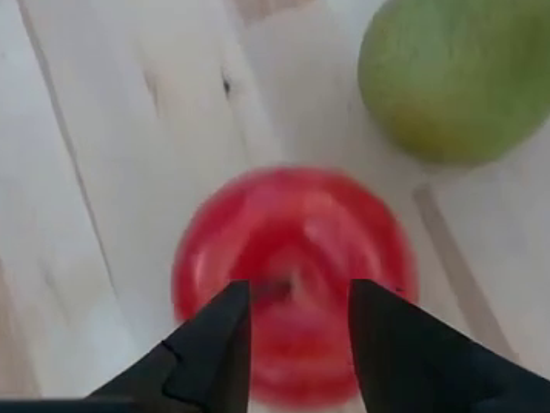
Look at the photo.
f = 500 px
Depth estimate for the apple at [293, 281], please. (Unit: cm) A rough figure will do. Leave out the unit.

15

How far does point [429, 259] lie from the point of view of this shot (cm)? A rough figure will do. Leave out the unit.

22

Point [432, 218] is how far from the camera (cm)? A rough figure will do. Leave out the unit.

22

